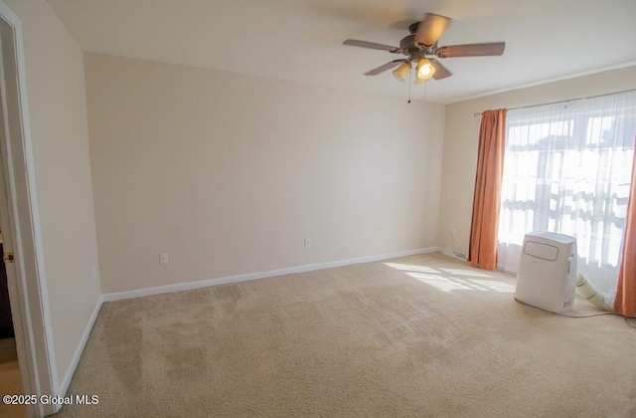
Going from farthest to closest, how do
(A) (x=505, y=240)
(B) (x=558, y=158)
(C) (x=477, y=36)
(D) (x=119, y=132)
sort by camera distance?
(A) (x=505, y=240) → (B) (x=558, y=158) → (D) (x=119, y=132) → (C) (x=477, y=36)

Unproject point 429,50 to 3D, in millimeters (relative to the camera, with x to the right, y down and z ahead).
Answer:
(829, -1176, 2248)

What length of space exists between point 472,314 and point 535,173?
209 centimetres

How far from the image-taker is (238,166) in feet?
11.6

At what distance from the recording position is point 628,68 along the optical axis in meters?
2.98

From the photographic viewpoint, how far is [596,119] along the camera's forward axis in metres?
3.20

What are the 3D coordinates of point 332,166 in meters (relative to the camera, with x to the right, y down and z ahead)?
(0.20, -0.58, 4.13)

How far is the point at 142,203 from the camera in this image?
315cm

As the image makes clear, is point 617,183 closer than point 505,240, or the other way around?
point 617,183

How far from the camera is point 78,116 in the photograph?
2.55 metres

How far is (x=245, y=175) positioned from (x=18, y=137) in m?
2.16

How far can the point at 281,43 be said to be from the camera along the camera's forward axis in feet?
8.45

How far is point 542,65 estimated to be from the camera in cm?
303

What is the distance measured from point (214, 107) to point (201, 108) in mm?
137

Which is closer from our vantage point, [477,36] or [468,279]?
[477,36]

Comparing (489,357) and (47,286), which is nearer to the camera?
(47,286)

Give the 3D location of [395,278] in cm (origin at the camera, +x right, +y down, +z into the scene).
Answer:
(100, 89, 392)

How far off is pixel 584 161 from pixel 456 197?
1711mm

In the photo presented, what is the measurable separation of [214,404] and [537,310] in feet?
10.2

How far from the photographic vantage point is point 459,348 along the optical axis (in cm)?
238

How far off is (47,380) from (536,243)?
4.06 m

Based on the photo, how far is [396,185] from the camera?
4699 millimetres

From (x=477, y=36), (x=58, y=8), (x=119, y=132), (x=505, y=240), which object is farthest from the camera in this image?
(x=505, y=240)
